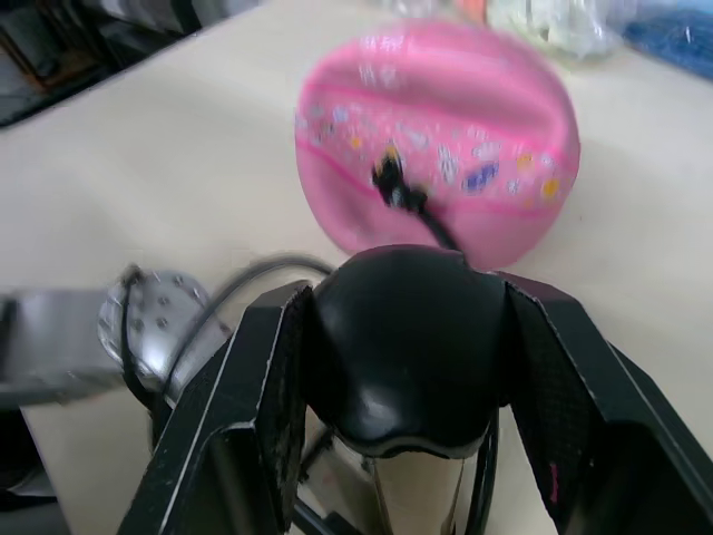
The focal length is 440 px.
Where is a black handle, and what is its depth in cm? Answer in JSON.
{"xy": [406, 357], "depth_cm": 7.4}
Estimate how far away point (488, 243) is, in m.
0.240
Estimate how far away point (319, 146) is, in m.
0.276
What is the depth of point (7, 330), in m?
0.215
